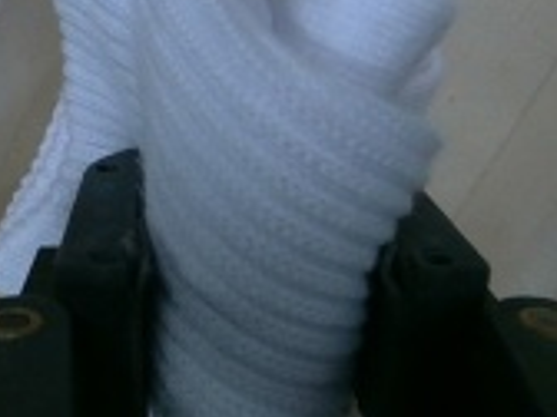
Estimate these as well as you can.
(1) From this vantage point, how far off is the spot at pixel (111, 402)? Reply in plain English.
Solution: Maybe 7.9 cm.
(2) i need the depth for the spot at pixel (104, 266)
Reply in plain English.
Solution: Looks like 7.4 cm.
(3) Judging from the image, how far is the spot at pixel (363, 378) from the spot at pixel (210, 388)? Reply in plain English.
Solution: Straight line: 1.8 cm.
(4) I want to know how far the spot at pixel (8, 388) is from the camera. Reply in plain English.
Solution: It's roughly 6.0 cm from the lens.
(5) What's the length of the vector from the spot at pixel (104, 266) to the spot at pixel (237, 97)? Reply in plain English.
Solution: Just about 2.3 cm.
(6) How much distance separates the camera from the spot at pixel (363, 378)? Reply in plain English.
Solution: I'd estimate 8.7 cm.
